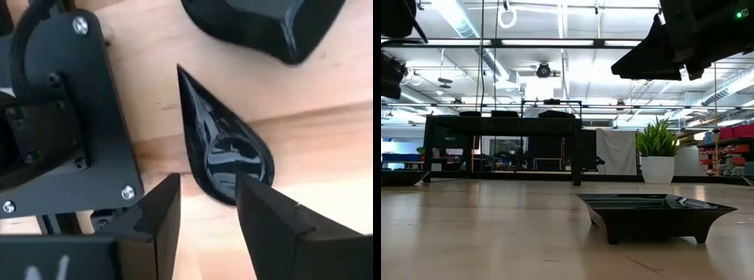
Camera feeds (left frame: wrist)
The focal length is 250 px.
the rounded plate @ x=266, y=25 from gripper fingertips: 84 mm.
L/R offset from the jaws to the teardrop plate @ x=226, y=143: 13 mm right.
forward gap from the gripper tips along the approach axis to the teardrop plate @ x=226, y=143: 49 mm.
